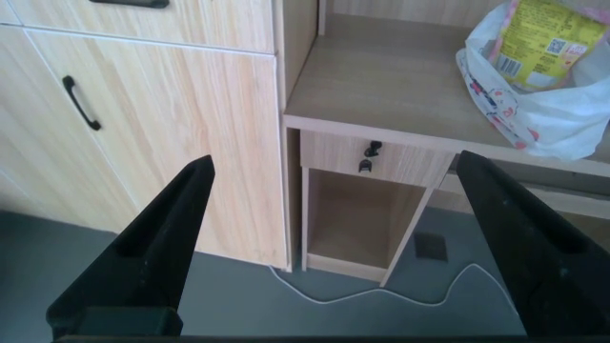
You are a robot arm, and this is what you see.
Prompt: Depth to the cabinet door at pixel 172,143, please. Tell me briefly.
Response: About 0.667 m.

Prompt: Depth to pixel 84,172, please. Tell me briefly.
Response: About 0.833 m.

Prompt: Depth to pixel 518,150, please. Tell me briefly.
Response: About 0.508 m.

Prompt: Depth to pixel 272,306, please. Tell me briefly.
Response: About 1.009 m.

Prompt: Depth to pixel 368,148, please. Tell me briefly.
Response: About 0.578 m.

Prompt: Depth to pixel 287,43, please. Tell me briefly.
Response: About 0.499 m.

Prompt: I want to know how far pixel 584,72 is from the camera. Answer in a sentence.
Response: It's roughly 0.541 m from the lens.

